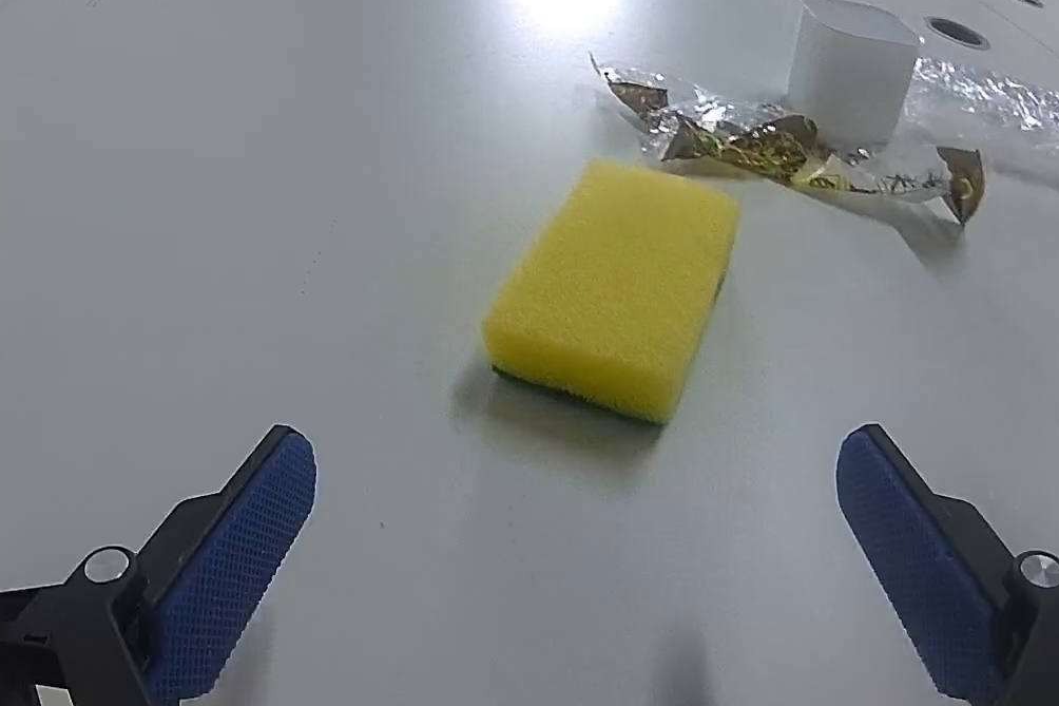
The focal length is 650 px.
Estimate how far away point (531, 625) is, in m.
0.135
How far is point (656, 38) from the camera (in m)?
0.390
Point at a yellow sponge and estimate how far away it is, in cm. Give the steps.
Position in the image: (603, 312)
Edge pixels: (528, 252), (707, 316)
Span in pixels = sqrt((707 - 528)**2 + (316 - 252)**2) = 190 px
True span ~ 5.5 cm
Depth = focal length * true span / span in pixels = 650 * 5.5 / 190 = 18.8 cm
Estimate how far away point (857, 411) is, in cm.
18.4
